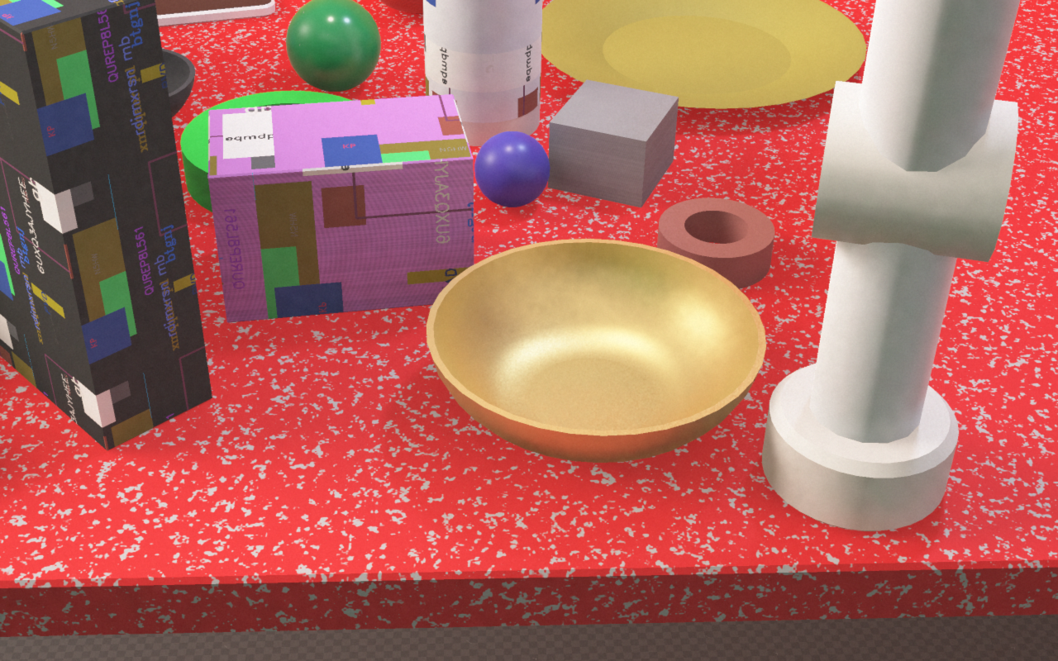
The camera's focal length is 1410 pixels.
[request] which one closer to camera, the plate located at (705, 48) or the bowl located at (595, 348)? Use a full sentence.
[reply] Of the bowl located at (595, 348) and the plate located at (705, 48), the one nearer the lens is the bowl.
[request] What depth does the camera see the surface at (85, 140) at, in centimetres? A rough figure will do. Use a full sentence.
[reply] Along the camera's viewing axis, the surface at (85, 140) is 51 cm out.
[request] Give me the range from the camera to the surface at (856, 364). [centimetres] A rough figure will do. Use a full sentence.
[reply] From where the picture was taken, the surface at (856, 364) is about 52 cm away.
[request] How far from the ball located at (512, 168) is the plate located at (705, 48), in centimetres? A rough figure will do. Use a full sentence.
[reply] Going straight from the plate located at (705, 48) to the ball located at (512, 168) covers 25 cm.
